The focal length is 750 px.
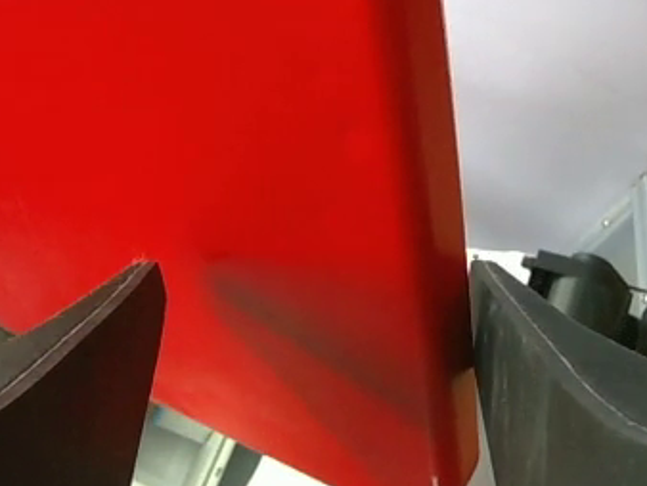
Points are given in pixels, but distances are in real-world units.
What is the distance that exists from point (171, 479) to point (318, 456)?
91.01 inches

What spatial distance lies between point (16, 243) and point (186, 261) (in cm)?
7.1

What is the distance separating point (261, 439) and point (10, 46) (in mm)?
111

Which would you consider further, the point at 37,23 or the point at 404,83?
the point at 37,23

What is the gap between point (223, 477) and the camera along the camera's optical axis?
2.268 meters

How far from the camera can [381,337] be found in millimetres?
140

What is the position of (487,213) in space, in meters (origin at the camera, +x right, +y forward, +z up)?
(0.192, 0.876, 0.035)

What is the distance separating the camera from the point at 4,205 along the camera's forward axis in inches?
7.76

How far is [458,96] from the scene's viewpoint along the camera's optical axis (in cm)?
77.9

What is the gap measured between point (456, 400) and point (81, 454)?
0.070 metres

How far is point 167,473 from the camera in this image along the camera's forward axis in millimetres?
2354

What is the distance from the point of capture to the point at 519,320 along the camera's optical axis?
0.110 meters

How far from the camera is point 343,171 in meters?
0.119

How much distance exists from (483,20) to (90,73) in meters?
0.632

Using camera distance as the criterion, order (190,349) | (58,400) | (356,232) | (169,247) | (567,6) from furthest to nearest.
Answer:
1. (567,6)
2. (190,349)
3. (169,247)
4. (356,232)
5. (58,400)

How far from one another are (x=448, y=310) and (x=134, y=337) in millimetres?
55

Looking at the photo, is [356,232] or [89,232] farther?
[89,232]

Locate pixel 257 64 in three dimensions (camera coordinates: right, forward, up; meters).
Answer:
(-0.010, 0.116, 0.028)

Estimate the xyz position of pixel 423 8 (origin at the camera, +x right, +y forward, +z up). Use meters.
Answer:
(0.014, 0.104, 0.033)

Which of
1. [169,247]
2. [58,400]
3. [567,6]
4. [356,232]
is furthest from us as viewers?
[567,6]

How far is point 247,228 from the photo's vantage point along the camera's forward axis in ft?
0.466

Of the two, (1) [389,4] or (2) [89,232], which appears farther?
(2) [89,232]

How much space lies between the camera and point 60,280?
0.203m
